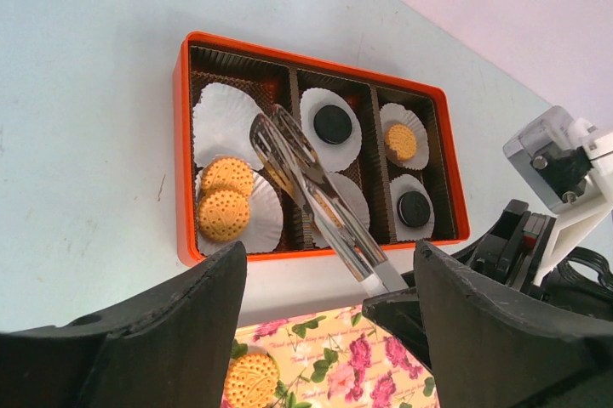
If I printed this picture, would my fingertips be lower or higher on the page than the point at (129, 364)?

The fingertips are higher in the picture.

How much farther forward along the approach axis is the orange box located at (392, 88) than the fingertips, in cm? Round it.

The fingertips would come level with the orange box located at (392, 88) after a forward move of 31 cm.

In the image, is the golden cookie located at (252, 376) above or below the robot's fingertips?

The golden cookie located at (252, 376) appears below the robot's fingertips in the image.

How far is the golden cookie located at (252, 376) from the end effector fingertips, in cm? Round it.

From the fingertips, the distance to the golden cookie located at (252, 376) comes to 23 cm.

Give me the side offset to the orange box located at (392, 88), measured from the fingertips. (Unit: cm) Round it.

The side-to-side move that centers the gripper on the orange box located at (392, 88) is 8 cm to the right.

